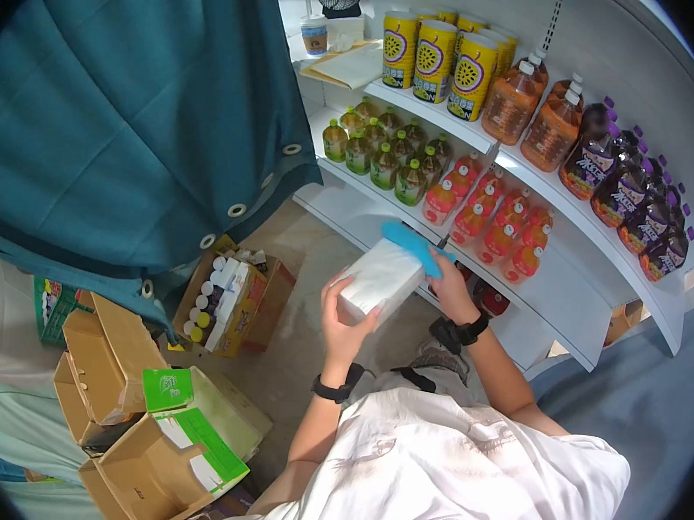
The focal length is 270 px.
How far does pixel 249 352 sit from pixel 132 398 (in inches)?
36.96

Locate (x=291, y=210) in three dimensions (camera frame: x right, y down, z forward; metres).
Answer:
(-0.345, -0.309, 1.628)

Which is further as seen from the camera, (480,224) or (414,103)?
(480,224)

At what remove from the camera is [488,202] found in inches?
31.19

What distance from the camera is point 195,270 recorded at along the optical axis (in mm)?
1003

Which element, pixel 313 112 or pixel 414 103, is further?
pixel 313 112

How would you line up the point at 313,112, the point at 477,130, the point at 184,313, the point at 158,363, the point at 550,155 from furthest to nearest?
the point at 313,112
the point at 184,313
the point at 158,363
the point at 477,130
the point at 550,155

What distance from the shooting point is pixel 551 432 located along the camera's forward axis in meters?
0.214

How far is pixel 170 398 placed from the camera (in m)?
0.503

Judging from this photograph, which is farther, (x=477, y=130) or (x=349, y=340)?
(x=477, y=130)

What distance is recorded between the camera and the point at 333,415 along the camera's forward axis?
0.381 meters

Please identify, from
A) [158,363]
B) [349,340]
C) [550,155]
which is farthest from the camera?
[158,363]

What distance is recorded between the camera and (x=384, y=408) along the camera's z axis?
376mm

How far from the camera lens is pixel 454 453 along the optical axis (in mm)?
213

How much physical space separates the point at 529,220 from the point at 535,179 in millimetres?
429

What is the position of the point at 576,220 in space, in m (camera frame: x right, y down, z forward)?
(0.517, -0.087, 0.429)

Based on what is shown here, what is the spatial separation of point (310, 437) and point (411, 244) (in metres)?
0.363

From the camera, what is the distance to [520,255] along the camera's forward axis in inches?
29.40

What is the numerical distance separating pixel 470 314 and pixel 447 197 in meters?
0.547

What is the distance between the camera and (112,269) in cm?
63.4

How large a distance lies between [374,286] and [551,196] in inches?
17.86

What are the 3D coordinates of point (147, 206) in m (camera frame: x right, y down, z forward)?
(-0.596, -0.161, 0.623)

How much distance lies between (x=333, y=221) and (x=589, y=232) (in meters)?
1.326
